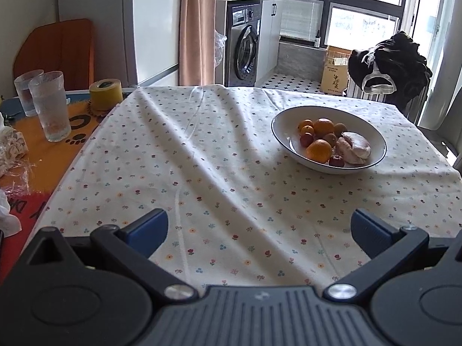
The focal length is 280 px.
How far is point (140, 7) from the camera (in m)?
0.947
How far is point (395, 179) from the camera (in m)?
0.442
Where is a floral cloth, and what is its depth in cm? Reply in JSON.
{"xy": [252, 216], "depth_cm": 34.7}
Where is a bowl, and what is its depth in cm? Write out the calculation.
Pixel: (285, 122)
Edge pixels: (271, 129), (386, 152)
Apparent size = sqrt((386 - 271)^2 + (152 - 129)^2) = 117 px
Physical size: about 20.6 cm
Distance = focal length * physical size / apparent size = 280 * 20.6 / 117 = 49.3 cm
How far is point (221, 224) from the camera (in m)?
0.339
